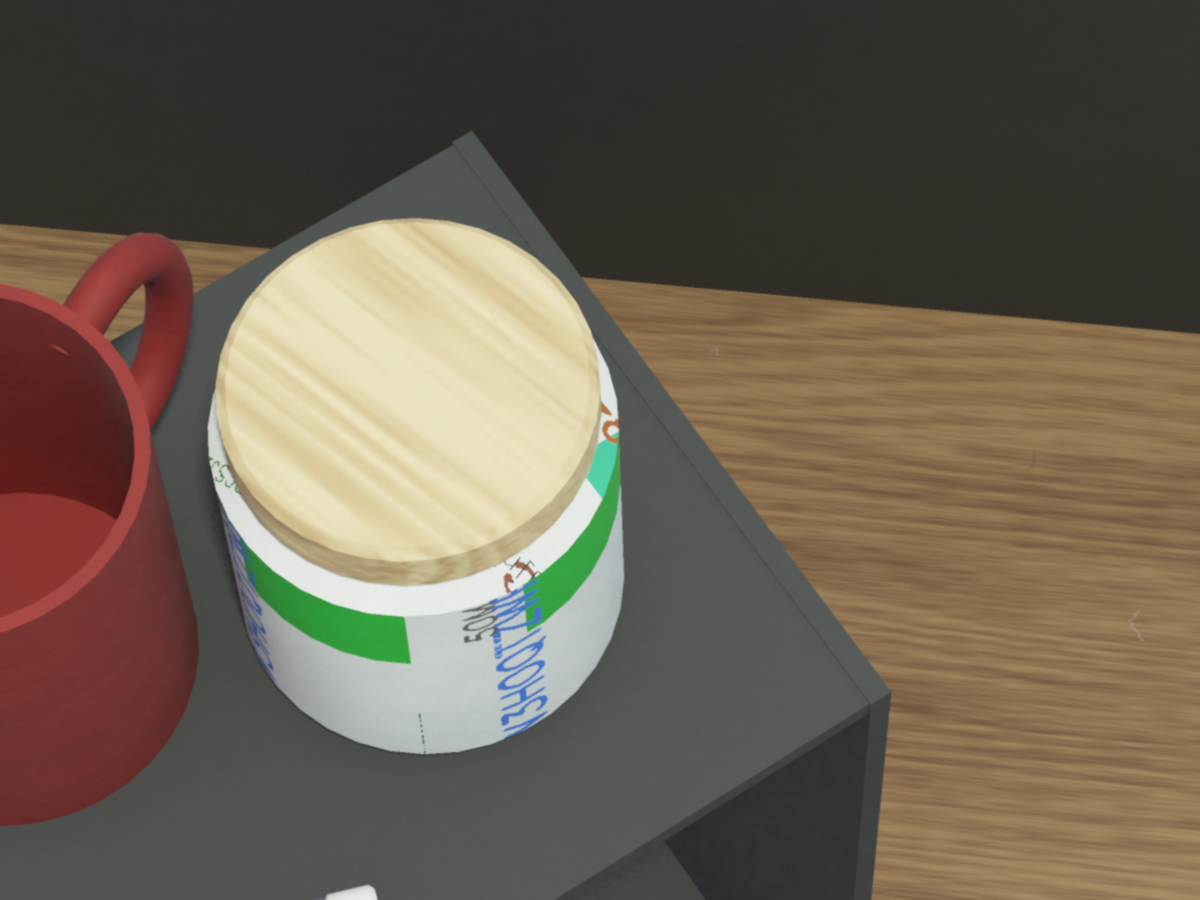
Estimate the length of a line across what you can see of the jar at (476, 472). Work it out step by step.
Real size: about 7.8 cm
Endpoints: (225, 528), (618, 442)
Size in the image = sqrt((618 - 225)^2 + (528 - 442)^2) = 402 px
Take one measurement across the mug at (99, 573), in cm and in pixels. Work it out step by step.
Real size: about 11.5 cm
Endpoints: (99, 256), (99, 801)
Size in the image = 801 - 256 = 545 px
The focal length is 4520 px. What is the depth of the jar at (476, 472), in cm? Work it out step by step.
Distance = focal length * real size / size in the image = 4520 * 7.8 / 402 = 87.7 cm
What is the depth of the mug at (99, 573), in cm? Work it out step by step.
Distance = focal length * real size / size in the image = 4520 * 11.5 / 545 = 95.4 cm
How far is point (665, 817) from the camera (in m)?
0.926
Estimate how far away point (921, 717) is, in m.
1.209
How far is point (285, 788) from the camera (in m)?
0.930
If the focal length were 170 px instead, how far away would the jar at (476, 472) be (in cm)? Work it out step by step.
Distance = focal length * real size / size in the image = 170 * 7.8 / 402 = 3.3 cm
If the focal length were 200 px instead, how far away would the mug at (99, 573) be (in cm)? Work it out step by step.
Distance = focal length * real size / size in the image = 200 * 11.5 / 545 = 4.2 cm
